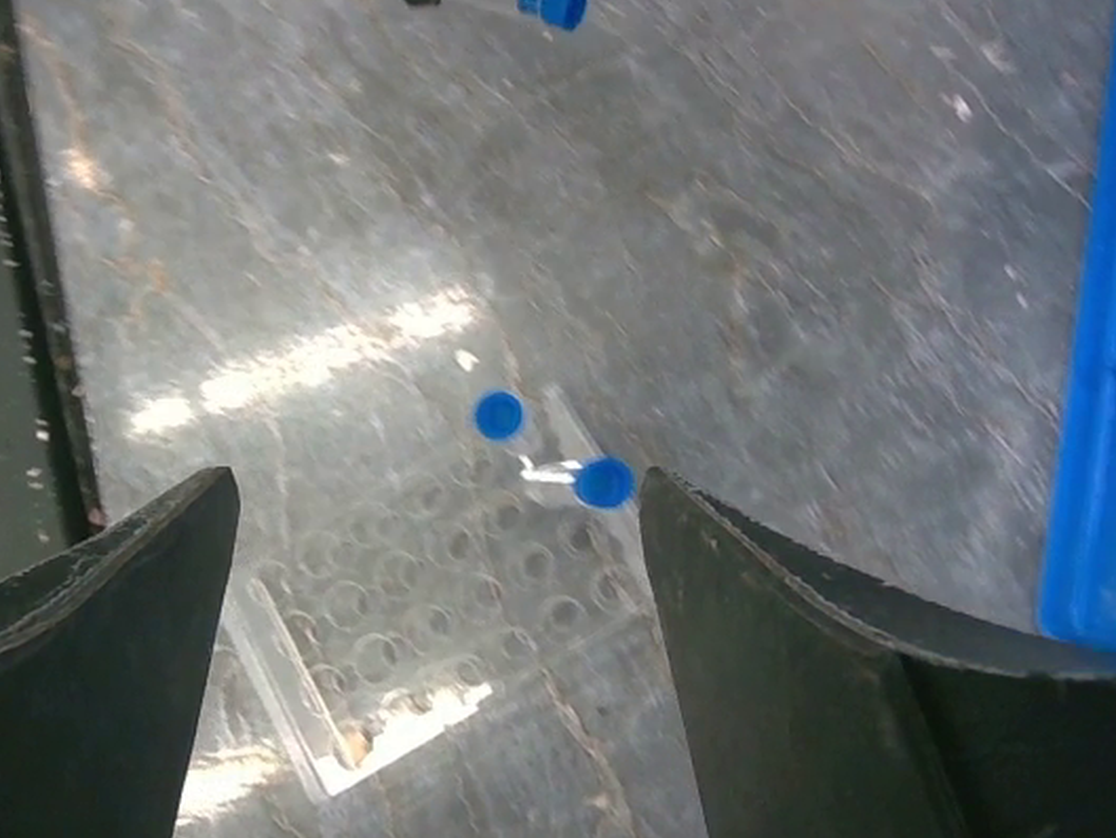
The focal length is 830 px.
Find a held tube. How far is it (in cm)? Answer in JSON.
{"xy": [553, 3], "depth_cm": 23.8}
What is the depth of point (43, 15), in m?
0.367
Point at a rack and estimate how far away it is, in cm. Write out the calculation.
Location: (410, 615)
Edges: (376, 493), (498, 693)
Size in pixels = sqrt((498 - 376)**2 + (693 - 493)**2) = 234 px
Real size ~ 8.1 cm
Depth = focal length * real size / size in pixels = 830 * 8.1 / 234 = 28.7 cm
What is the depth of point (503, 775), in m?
0.277
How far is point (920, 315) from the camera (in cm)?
28.7
